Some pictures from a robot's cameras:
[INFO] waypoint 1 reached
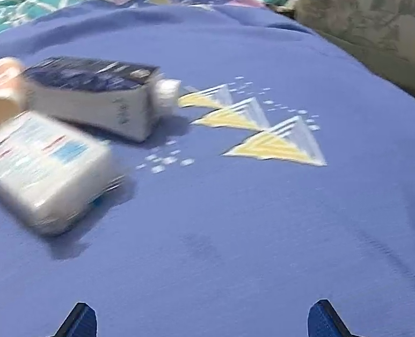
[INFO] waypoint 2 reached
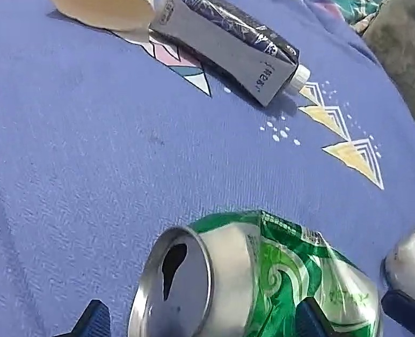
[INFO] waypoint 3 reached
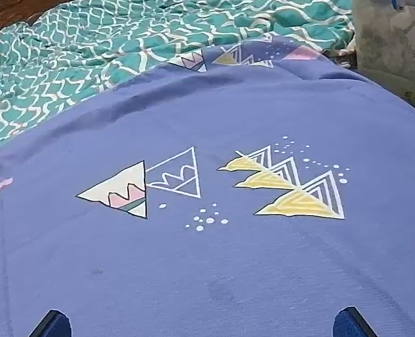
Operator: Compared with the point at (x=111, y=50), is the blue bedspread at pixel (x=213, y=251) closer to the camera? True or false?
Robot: True.
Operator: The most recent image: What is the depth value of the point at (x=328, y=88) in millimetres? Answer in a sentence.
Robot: The scene depth at the point at (x=328, y=88) is 480 millimeters.
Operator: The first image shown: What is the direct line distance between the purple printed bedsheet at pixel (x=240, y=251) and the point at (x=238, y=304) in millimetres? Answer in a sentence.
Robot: The point at (x=238, y=304) lies at a distance from the purple printed bedsheet at pixel (x=240, y=251) of about 34 millimeters.
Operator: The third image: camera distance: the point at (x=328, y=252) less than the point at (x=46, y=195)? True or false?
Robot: True.
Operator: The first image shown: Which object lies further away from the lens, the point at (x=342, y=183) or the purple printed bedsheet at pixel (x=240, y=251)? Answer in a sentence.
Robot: Between the point at (x=342, y=183) and the purple printed bedsheet at pixel (x=240, y=251), the greater distance from the camera belongs to the point at (x=342, y=183).
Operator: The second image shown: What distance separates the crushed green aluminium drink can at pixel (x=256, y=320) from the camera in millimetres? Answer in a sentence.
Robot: The crushed green aluminium drink can at pixel (x=256, y=320) appears at a camera distance of 98 millimeters.
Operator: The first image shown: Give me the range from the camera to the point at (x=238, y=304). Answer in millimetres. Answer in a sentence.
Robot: Looking through the camera, the point at (x=238, y=304) is about 160 millimeters away.
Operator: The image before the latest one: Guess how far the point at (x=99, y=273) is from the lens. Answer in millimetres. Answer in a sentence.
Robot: Seen from the camera, the point at (x=99, y=273) lies at a depth of 137 millimeters.
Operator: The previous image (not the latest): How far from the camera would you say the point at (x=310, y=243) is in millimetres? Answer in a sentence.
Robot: The depth of the point at (x=310, y=243) is 125 millimeters.
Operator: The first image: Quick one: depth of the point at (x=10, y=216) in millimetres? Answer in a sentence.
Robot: The camera is separated from the point at (x=10, y=216) by 190 millimeters.
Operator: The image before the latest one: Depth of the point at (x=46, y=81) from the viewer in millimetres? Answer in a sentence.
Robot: The camera sees the point at (x=46, y=81) at a depth of 192 millimeters.
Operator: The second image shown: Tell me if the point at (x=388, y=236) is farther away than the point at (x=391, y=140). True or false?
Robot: False.
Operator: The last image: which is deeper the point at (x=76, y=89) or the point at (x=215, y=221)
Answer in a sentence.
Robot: Measured from the camera, the farther of the point at (x=76, y=89) and the point at (x=215, y=221) is the point at (x=76, y=89).
